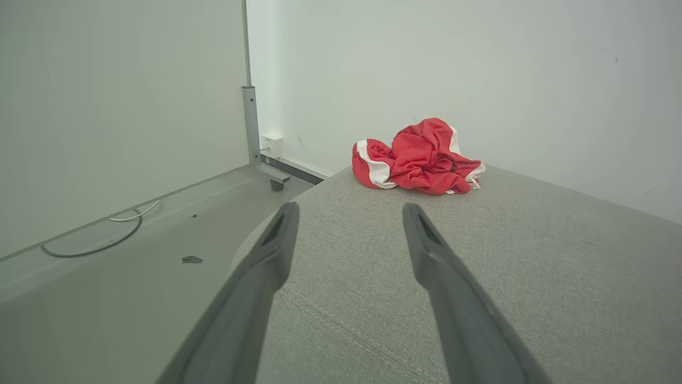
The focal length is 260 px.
Tell me the distance between the spot at pixel (285, 151) and the garment near (418, 158). Answer: About 82.1 centimeters
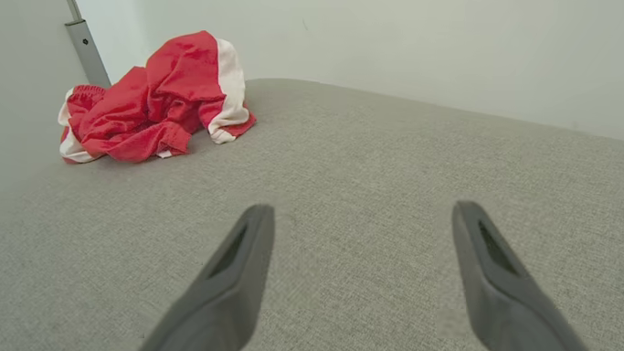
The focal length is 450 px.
Tell me the distance between the garment near (154, 100) and the spot at pixel (143, 327). Answer: About 26.2 centimeters
